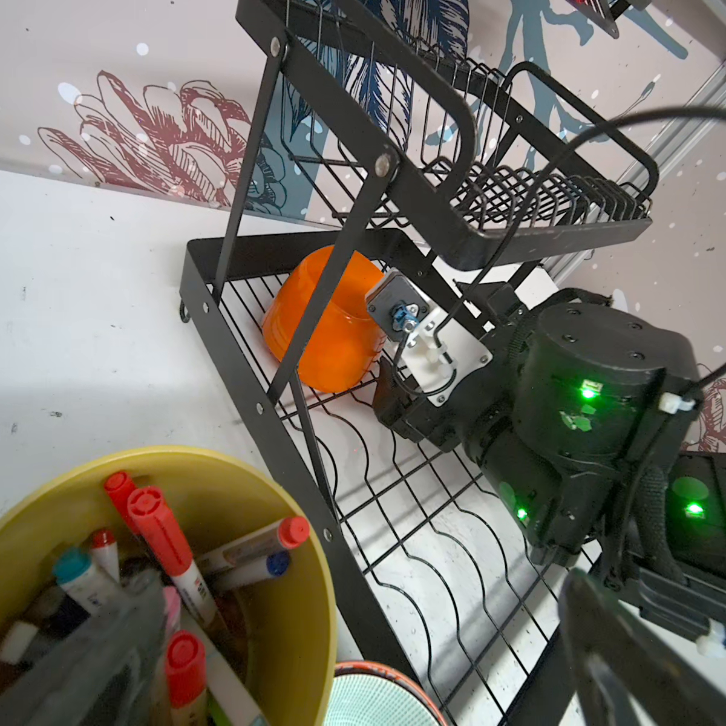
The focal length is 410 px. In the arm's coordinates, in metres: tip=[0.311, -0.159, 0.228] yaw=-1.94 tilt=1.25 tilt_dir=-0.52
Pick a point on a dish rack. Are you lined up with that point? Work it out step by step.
Dish rack: at (395, 162)
Going straight down, the gripper lands at: (200, 698)
Error right in the image: about 0.004 m
Error up in the image: about 0.145 m
Image right, in the arm's axes = (cos(yaw), sin(yaw)) = (cos(-1.94), sin(-1.94)) = (-0.361, -0.933)
Image up, in the arm's axes = (-sin(yaw), cos(yaw)) = (0.933, -0.361)
Move = error right * image right + error up * image up = 0.004 * (-0.361, -0.933) + 0.145 * (0.933, -0.361) = (0.134, -0.056) m
New position = tip + move = (0.311, -0.159) + (0.134, -0.056) = (0.445, -0.215) m
Length of the move = sqrt(0.134^2 + (-0.056)^2) = 0.145 m
Lined up (within 0.02 m)? 0.145 >= 0.02, so no
